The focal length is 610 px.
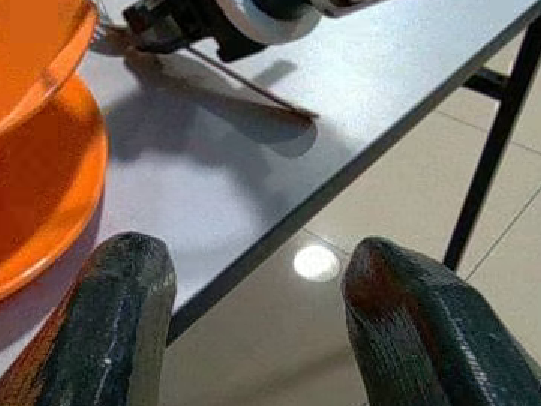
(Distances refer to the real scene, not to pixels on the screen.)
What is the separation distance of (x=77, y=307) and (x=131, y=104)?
227mm

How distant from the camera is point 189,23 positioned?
0.930ft

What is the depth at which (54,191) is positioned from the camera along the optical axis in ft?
0.78

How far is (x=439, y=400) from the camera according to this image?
66 mm

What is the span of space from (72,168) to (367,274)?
18.0 centimetres

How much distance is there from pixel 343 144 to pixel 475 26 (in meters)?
0.13

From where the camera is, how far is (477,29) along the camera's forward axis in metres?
0.34

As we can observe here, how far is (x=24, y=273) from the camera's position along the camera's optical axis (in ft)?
0.66

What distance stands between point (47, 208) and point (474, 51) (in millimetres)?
225

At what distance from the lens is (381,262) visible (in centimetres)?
9.0

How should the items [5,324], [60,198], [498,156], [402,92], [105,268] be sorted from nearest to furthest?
[105,268] → [5,324] → [60,198] → [402,92] → [498,156]

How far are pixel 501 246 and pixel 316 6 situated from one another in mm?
984

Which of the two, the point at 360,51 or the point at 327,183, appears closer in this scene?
the point at 327,183

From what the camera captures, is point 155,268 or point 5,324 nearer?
point 155,268

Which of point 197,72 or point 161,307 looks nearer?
point 161,307

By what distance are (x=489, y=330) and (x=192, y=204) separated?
0.18 m

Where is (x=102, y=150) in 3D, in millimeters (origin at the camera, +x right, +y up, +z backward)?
(-70, 22, -252)

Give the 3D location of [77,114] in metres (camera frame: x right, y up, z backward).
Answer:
(-0.086, 0.039, -0.267)

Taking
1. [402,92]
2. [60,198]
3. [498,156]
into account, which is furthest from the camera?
[498,156]

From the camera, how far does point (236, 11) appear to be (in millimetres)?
255

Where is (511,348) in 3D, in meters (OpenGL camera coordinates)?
(0.026, -0.016, -0.069)

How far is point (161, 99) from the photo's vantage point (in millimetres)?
287

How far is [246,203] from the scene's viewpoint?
0.24m
